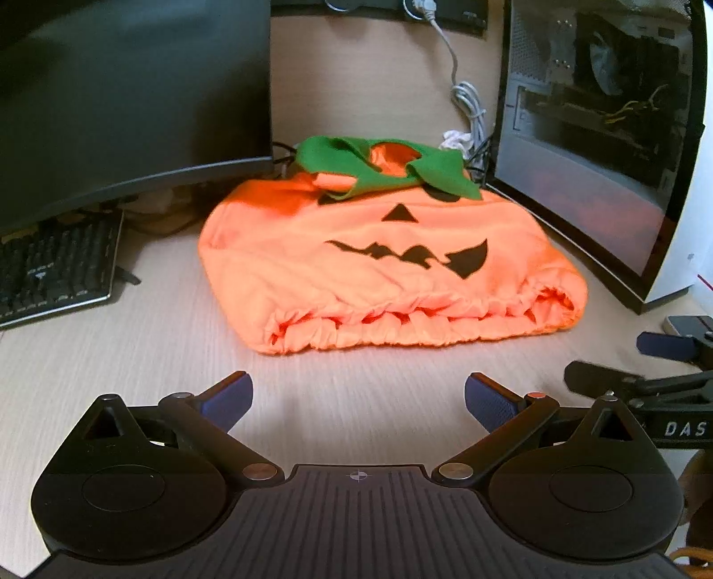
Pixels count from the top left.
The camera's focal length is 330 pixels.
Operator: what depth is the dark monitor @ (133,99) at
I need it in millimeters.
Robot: Looks like 210 mm.
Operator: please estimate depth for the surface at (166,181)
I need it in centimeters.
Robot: 27.0 cm from the camera.
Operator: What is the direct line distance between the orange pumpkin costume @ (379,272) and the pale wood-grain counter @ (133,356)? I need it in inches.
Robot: Best guess: 8.2 in.
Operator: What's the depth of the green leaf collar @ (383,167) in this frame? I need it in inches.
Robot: Maybe 17.2 in.
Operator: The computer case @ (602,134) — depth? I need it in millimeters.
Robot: It's about 324 mm away.
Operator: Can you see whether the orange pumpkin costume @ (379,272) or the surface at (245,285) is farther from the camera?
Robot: That's the orange pumpkin costume @ (379,272).
